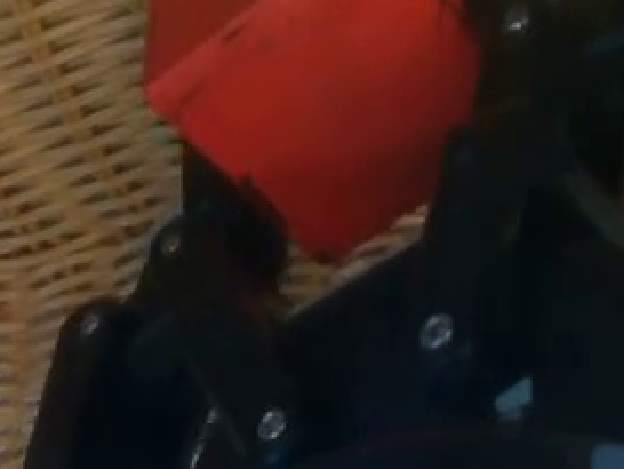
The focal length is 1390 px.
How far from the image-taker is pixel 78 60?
309 millimetres

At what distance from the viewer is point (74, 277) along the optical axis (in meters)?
0.33

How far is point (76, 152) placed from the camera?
319 mm

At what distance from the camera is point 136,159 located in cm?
32.1

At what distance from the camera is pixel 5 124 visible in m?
0.32

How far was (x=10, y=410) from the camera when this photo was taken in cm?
31.5

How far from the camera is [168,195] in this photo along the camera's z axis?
323mm
